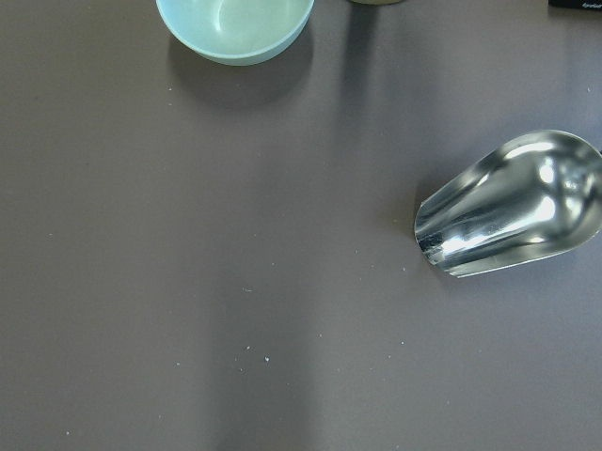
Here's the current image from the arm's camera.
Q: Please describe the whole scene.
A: A shiny scoop lies on its back on a dark grey surface, toward the right side of the view. Part of a pale green bowl shows at the top, with small parts of other objects cut off along the top edge. The rest of the surface is mostly bare, apart from a few small specks.
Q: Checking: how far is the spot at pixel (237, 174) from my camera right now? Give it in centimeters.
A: ~39.7 cm.
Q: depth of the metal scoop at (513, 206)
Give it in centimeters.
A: ~35.3 cm.
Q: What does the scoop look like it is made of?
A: It looks like shiny metal.
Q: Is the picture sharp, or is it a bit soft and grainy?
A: It is a bit soft and grainy.
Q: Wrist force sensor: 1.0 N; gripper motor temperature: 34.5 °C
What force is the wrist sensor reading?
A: 1.0 N
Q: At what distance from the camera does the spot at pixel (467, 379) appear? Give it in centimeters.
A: ~36.8 cm.
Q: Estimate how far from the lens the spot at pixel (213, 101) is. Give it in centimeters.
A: ~40.4 cm.
